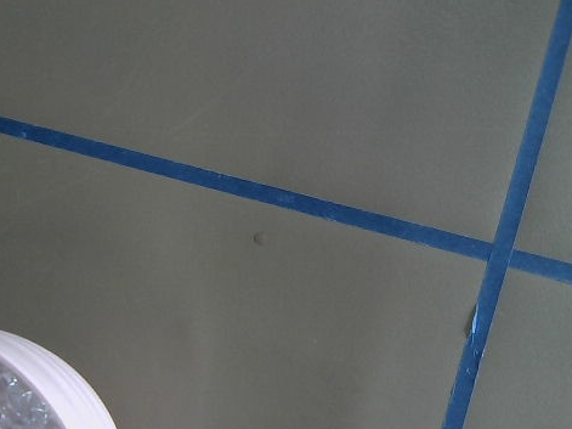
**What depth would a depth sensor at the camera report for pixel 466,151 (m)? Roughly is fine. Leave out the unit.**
0.31

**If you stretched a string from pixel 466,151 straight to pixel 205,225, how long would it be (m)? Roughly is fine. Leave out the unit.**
0.15

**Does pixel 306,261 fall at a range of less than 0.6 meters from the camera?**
Yep.

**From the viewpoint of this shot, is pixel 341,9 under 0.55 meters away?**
Yep.

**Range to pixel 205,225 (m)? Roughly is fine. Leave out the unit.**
0.33

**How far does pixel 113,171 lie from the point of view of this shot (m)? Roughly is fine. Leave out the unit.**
0.34

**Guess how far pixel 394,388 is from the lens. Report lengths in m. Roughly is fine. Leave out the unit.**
0.31

